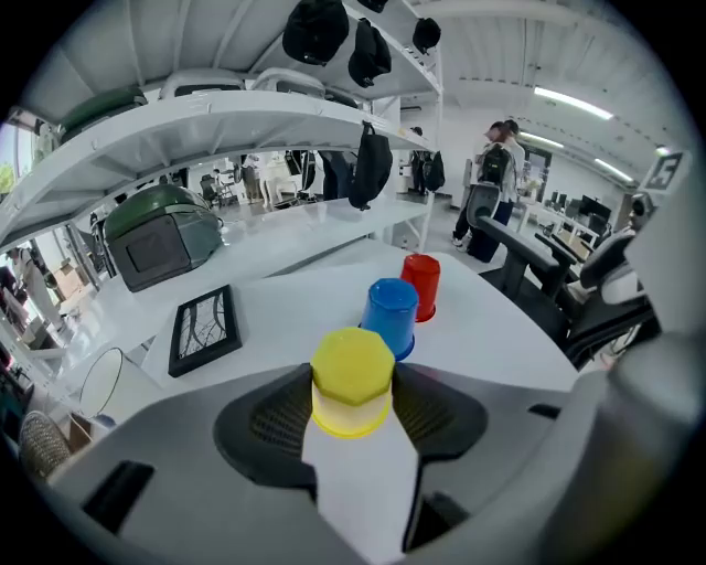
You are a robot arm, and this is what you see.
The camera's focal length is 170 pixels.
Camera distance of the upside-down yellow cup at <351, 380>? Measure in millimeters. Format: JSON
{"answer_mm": 85}
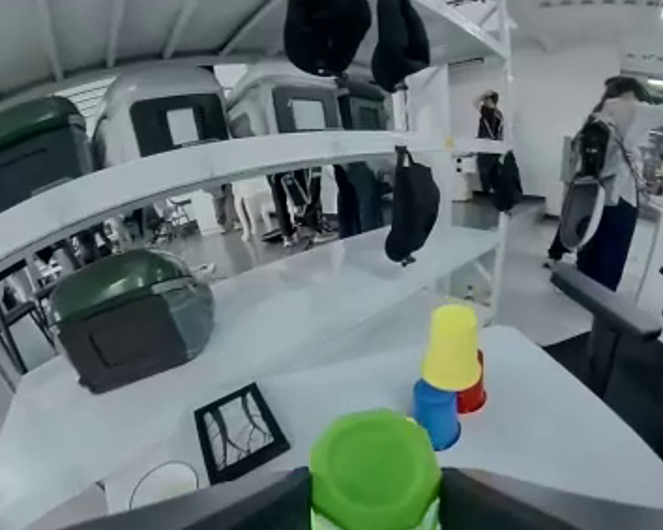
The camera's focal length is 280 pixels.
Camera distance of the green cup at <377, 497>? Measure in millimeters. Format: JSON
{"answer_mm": 69}
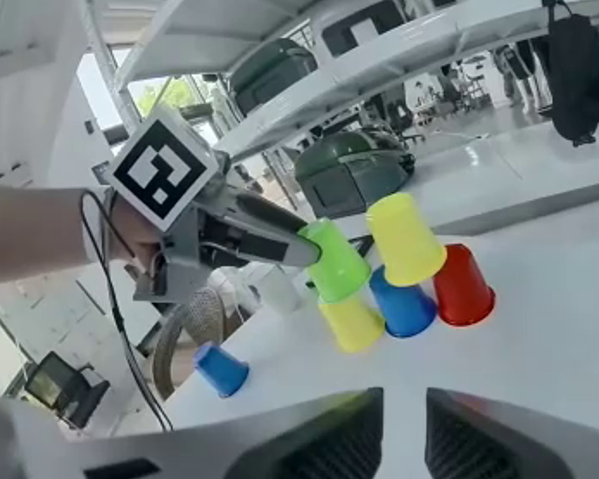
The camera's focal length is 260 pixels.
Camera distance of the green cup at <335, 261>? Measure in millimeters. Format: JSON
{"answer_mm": 269}
